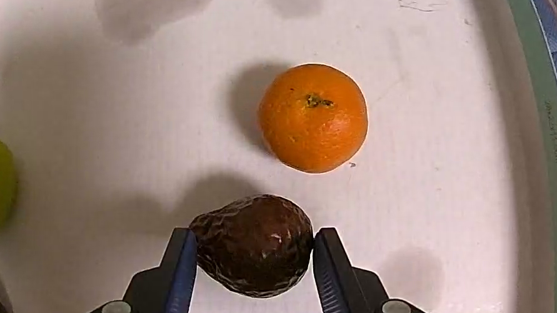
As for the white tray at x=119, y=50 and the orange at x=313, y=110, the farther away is the white tray.
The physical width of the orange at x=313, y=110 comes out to 4 centimetres.
